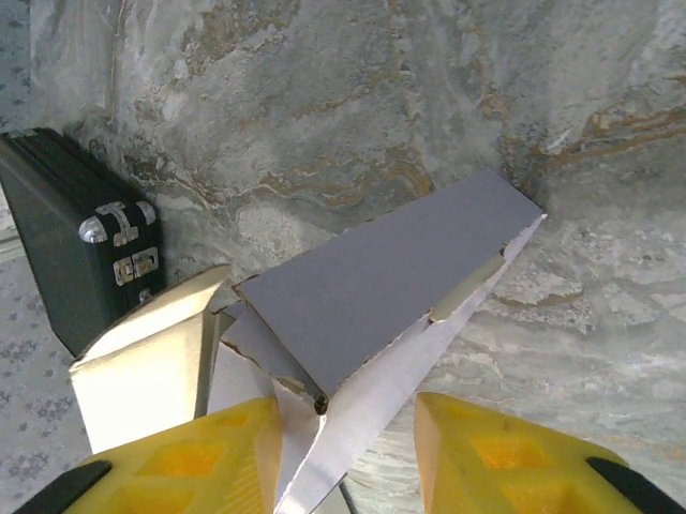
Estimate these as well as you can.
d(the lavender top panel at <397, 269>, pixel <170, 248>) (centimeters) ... 33.8
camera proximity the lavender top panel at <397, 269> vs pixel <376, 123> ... lavender top panel at <397, 269>
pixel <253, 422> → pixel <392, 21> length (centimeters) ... 17.0
